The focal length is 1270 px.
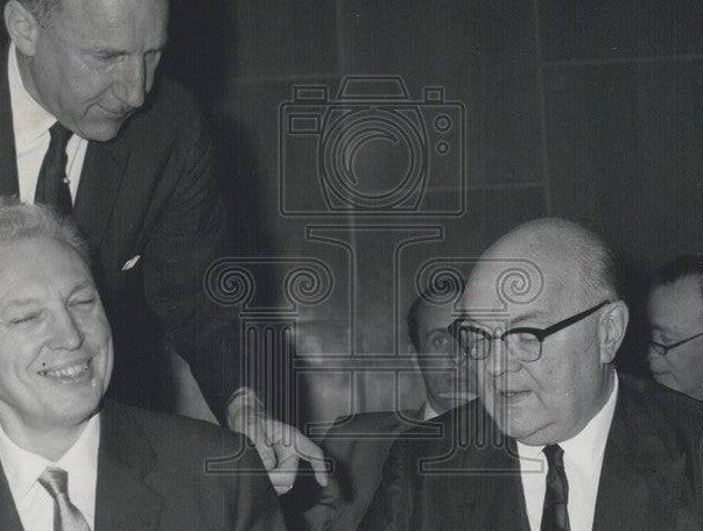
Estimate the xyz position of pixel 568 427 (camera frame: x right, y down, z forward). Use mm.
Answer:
(324, 243, 1880)

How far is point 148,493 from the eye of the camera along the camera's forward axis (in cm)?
178

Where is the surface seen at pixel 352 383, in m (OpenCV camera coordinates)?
(0.00, 0.17, 1.87)

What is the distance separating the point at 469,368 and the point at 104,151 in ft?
2.04

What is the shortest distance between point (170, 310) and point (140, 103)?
0.30 metres

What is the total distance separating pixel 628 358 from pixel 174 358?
0.68 m

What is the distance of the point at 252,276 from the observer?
1.86 metres

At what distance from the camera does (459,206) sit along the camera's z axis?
1.90m

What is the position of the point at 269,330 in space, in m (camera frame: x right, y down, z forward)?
(-0.12, 0.10, 1.86)

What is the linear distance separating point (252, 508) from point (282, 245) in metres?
0.38

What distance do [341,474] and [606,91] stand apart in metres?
0.72

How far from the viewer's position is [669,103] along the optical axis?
1979mm

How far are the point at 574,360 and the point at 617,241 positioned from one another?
0.20 m

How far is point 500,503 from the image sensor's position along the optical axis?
1.86 meters

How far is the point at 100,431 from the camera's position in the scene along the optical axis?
70.0 inches

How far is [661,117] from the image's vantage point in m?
1.97

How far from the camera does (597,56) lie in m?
1.96

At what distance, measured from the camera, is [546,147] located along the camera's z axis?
194 cm
